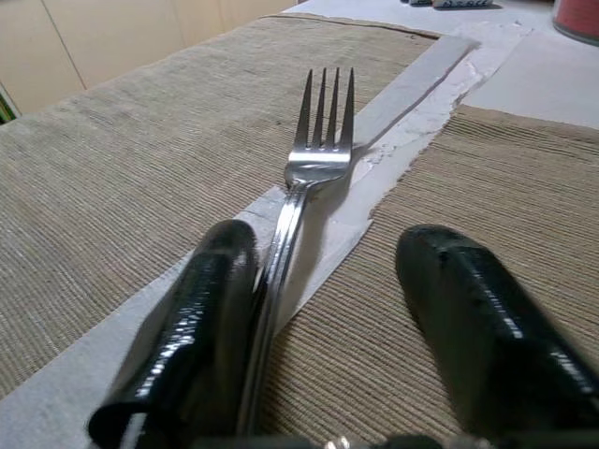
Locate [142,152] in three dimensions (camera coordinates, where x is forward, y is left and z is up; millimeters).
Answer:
(172, 72, 30)

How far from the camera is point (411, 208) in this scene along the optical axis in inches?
5.09

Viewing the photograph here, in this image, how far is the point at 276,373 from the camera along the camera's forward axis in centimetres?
9.0

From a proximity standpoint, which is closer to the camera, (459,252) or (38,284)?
(459,252)

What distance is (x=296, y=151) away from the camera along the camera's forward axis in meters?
0.15

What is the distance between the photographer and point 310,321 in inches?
3.91

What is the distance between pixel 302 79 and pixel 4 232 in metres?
0.16

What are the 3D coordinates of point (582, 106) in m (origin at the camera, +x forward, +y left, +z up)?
(0.171, -0.130, 0.052)

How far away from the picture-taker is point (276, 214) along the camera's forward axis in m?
0.13

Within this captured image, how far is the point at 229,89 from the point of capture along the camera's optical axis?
8.50 inches

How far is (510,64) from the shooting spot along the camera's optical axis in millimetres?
214

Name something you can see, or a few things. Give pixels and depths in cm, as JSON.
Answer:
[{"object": "handle", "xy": [281, 253], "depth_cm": 11.3}]

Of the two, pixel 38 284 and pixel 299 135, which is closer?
pixel 38 284

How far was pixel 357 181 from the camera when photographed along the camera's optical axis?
0.466 ft

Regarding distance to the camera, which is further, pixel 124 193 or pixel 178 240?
pixel 124 193

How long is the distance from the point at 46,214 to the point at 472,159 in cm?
16.7

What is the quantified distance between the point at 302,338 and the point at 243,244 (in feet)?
0.09

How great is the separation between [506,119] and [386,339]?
12.5cm
